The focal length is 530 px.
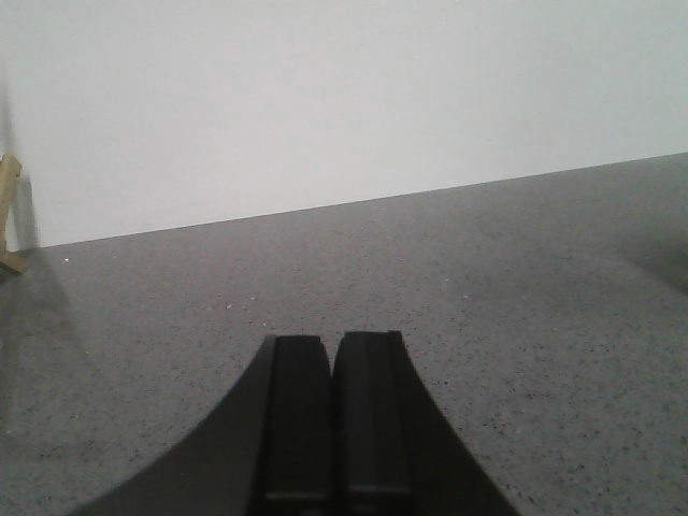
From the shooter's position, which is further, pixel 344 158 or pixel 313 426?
pixel 344 158

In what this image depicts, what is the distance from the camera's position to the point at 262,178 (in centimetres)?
68.4

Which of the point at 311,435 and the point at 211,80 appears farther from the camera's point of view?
the point at 211,80

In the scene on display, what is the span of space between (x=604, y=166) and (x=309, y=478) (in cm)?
73.2

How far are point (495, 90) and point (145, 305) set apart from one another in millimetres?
483

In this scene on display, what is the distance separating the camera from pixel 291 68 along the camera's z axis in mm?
642

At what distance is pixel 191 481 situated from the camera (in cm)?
6.7

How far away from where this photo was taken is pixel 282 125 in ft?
2.176

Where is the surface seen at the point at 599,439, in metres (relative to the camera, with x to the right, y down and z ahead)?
(0.128, 0.096, 0.255)

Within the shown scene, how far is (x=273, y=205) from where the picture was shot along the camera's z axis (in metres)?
0.694

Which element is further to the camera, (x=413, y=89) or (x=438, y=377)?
(x=413, y=89)

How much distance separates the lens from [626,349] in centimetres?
32.0

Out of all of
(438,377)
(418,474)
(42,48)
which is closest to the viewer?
(418,474)

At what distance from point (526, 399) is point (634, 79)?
553 millimetres

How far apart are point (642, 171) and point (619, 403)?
0.473m

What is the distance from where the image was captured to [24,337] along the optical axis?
429mm

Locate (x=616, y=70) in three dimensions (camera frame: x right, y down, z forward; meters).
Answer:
(0.358, -0.208, 0.668)

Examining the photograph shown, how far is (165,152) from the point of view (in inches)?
26.14

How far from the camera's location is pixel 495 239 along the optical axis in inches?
20.11

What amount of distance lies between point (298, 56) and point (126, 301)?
0.349m

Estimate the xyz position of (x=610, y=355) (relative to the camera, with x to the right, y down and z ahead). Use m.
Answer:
(0.165, 0.070, 0.316)

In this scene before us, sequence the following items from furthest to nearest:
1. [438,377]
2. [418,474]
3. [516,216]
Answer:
[516,216] > [438,377] > [418,474]
